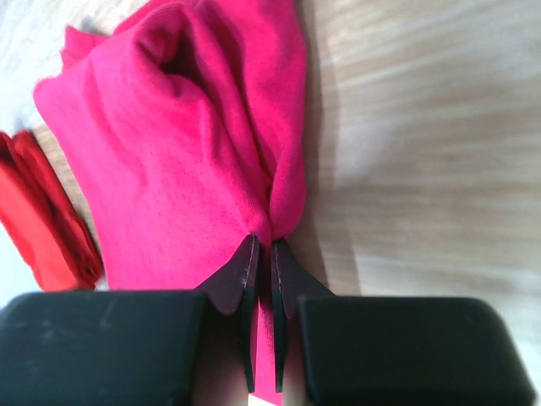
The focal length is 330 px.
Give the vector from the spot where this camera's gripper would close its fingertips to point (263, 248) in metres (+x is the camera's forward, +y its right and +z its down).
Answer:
(-0.018, -0.001, 0.000)

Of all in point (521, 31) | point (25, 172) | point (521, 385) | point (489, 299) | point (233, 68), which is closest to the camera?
point (521, 385)

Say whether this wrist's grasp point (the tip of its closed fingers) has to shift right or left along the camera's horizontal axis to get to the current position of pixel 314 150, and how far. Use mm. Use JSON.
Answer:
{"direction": "right", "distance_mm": 21}

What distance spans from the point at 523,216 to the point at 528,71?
0.134ft

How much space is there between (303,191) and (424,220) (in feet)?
0.150

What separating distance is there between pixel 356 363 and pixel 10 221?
44.4 cm

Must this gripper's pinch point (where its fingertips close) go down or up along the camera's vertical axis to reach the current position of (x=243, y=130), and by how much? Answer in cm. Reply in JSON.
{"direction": "up", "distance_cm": 4.7}

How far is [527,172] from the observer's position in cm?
9.2

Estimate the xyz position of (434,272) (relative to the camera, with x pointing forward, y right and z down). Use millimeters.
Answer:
(122, 61, 26)

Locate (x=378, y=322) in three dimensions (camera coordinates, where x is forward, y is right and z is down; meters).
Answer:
(0.033, 0.011, 0.012)

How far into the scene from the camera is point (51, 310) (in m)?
0.033

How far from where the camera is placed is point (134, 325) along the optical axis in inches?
1.28

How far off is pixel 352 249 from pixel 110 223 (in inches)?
7.53

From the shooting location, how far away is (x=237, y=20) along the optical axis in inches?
4.79

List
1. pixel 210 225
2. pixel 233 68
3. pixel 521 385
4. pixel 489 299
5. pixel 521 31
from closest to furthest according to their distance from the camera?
1. pixel 521 385
2. pixel 521 31
3. pixel 489 299
4. pixel 233 68
5. pixel 210 225

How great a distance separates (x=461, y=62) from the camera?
0.303 ft

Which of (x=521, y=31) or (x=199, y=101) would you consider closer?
(x=521, y=31)

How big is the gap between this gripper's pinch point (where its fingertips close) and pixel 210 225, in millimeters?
32

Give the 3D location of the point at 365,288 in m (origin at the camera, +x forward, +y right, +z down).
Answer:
(0.147, 0.042, 0.038)

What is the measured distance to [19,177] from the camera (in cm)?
33.6

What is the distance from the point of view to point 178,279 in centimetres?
21.0

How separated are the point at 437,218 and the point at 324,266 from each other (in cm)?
6.0

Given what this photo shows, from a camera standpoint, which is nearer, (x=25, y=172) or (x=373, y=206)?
(x=373, y=206)

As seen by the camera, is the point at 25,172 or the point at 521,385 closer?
the point at 521,385

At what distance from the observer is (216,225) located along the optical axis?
162mm

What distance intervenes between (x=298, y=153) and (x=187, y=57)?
0.214 feet

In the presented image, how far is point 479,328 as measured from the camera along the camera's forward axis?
3.2cm
